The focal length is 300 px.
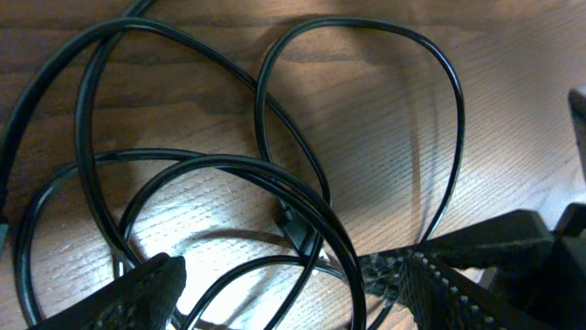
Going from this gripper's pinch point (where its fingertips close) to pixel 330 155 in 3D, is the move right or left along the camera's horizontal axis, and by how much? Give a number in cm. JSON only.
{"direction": "right", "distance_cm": 2.0}

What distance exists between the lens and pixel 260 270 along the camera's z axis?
0.15m

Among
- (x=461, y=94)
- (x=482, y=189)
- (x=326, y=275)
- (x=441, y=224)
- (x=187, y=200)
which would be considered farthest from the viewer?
(x=482, y=189)

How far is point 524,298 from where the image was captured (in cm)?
12.1

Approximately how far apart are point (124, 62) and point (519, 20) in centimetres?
28.8

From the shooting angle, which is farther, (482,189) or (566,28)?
(566,28)

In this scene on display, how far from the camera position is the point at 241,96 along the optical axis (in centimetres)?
12.9

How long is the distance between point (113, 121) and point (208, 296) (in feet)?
0.27

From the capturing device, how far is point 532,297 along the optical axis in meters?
0.12

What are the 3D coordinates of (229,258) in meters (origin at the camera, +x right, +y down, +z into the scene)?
(-0.031, 0.043, 0.138)

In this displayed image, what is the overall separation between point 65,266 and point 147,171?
0.04m

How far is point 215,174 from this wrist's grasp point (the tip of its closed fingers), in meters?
0.06

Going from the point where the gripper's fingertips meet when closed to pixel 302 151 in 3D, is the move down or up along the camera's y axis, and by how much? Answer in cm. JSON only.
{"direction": "up", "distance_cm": 4.1}

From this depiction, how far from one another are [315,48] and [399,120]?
2.87 inches

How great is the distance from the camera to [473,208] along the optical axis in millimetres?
245

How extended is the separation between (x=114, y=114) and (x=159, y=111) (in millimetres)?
15

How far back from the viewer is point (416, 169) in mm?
199

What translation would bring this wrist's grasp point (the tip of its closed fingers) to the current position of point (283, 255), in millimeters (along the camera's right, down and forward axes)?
(-5, 11, 52)

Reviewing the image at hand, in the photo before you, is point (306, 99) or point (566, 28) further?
point (566, 28)

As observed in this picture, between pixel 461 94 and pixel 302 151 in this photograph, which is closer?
pixel 302 151

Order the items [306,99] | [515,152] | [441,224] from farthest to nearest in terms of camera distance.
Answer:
1. [515,152]
2. [441,224]
3. [306,99]

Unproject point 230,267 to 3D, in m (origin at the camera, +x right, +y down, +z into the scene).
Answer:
(-0.030, 0.047, 0.139)

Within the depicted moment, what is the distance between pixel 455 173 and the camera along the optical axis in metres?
0.21

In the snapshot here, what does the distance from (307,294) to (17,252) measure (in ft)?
0.42

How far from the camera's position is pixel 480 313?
63mm

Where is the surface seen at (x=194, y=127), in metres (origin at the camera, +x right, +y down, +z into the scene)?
(-0.041, -0.015, 0.121)

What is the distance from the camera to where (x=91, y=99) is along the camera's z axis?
0.10m
